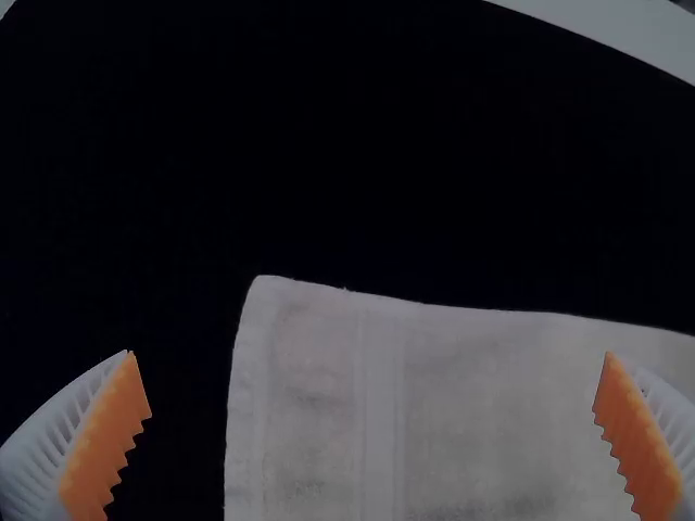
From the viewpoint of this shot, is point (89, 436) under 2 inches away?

nope

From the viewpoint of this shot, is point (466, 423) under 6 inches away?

nope

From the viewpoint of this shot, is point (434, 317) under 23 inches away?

yep

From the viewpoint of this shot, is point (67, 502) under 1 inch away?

nope

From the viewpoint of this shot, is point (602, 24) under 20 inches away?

nope

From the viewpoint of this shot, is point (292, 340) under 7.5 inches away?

nope

